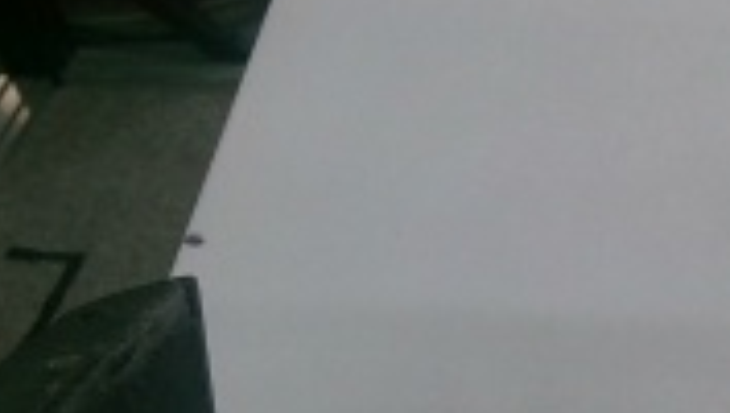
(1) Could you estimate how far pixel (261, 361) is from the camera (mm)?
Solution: 185
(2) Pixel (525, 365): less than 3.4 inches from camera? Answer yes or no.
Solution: No
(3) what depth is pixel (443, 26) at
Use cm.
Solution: 26.6
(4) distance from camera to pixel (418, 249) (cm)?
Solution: 20.3
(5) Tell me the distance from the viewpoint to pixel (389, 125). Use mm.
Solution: 236
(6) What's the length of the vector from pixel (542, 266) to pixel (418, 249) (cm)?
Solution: 2.8
